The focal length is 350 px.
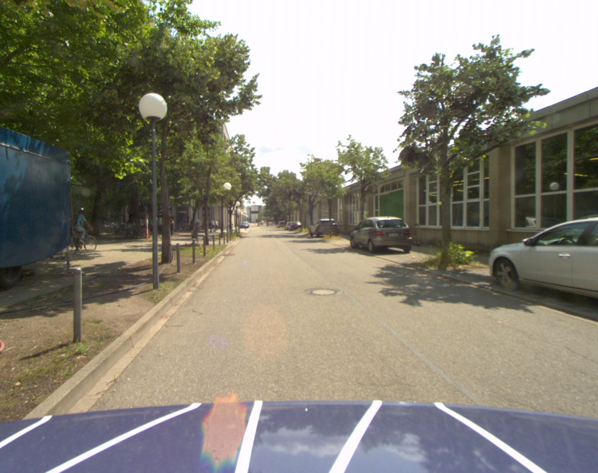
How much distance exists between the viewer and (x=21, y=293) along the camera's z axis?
6.50m

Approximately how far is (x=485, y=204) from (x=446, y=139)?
17.2 feet

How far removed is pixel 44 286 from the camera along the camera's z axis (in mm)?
7324

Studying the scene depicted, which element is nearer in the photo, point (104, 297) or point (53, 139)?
point (104, 297)

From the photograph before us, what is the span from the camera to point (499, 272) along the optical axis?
7.93 meters

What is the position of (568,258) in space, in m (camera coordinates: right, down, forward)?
(4.35, 0.36, 6.37)

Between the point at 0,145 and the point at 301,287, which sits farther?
the point at 301,287

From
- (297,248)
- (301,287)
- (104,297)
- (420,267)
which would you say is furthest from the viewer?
(297,248)

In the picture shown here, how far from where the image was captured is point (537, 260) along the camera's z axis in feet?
23.0

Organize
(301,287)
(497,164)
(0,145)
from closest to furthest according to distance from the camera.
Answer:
(0,145), (301,287), (497,164)

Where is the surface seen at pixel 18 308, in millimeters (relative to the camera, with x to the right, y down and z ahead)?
(-4706, 1211, 5401)

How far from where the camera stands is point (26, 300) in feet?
19.5

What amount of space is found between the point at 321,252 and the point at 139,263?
31.1ft

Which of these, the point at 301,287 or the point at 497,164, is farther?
the point at 497,164

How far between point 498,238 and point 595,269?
334 inches

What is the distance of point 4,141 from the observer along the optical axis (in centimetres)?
569

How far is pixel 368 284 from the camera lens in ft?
30.9

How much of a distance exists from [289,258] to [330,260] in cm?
174

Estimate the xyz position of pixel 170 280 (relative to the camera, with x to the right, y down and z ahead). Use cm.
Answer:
(-325, 110, 848)

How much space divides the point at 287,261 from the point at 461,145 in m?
7.26

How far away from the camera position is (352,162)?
20306 mm

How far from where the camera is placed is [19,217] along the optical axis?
239 inches

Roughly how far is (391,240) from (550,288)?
30.0 feet
